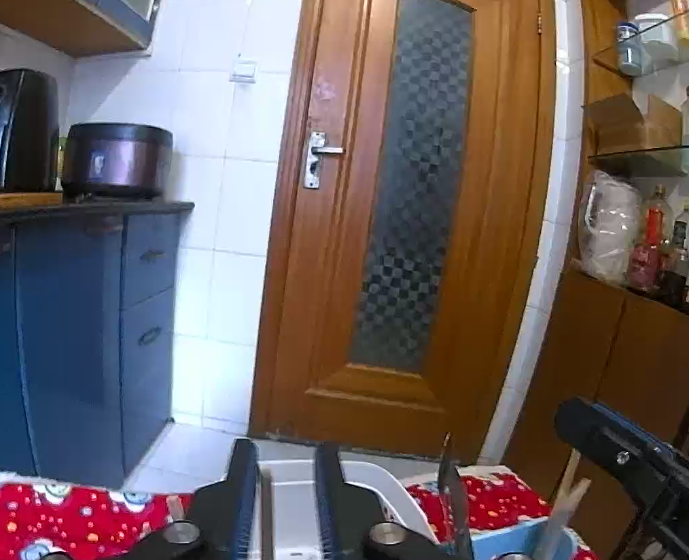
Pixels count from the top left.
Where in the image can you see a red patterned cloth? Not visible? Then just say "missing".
(26, 531)

